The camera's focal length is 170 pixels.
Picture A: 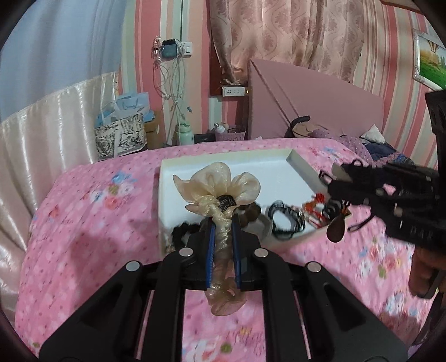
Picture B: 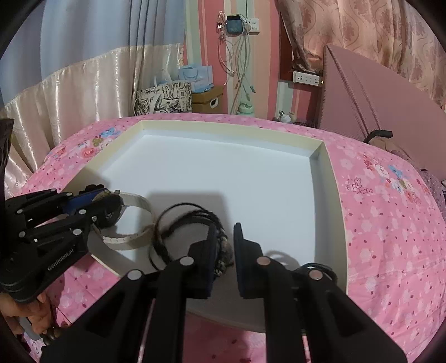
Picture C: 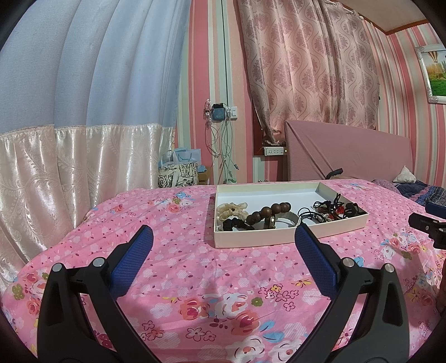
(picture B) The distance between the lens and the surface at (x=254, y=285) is 6.8 cm.
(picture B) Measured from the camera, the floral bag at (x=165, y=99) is 59.2 cm away.
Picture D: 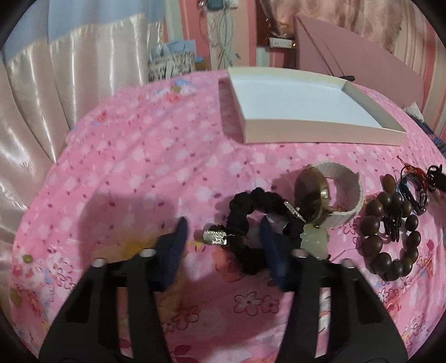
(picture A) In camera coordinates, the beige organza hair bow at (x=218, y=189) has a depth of 11.8 cm.
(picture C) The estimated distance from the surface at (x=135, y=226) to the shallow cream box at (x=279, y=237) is 26.7 cm.
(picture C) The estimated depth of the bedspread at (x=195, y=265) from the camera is 22.9 cm.
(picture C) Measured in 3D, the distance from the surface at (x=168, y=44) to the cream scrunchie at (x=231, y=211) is 78.9 cm.
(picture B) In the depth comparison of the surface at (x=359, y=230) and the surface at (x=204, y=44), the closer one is the surface at (x=359, y=230).
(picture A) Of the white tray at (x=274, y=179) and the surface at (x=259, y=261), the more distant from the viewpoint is the white tray at (x=274, y=179).
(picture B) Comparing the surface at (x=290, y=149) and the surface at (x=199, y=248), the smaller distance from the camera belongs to the surface at (x=199, y=248).
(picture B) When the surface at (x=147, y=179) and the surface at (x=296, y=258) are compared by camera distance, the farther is the surface at (x=147, y=179).
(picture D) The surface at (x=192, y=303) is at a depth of 8.4 cm.
